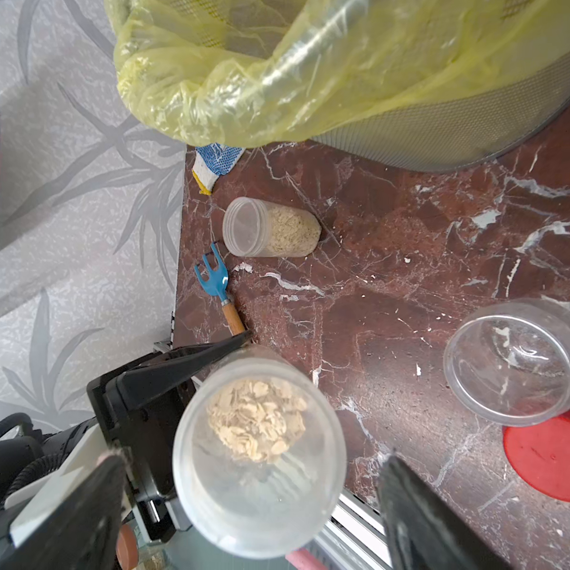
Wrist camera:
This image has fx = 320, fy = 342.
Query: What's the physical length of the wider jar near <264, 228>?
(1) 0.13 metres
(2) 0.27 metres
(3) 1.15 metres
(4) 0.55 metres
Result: (1) 0.13 metres
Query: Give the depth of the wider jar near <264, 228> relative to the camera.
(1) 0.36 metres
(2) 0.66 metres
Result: (1) 0.36 metres
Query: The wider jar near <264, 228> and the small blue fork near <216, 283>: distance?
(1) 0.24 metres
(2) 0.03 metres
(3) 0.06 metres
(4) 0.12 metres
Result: (1) 0.24 metres
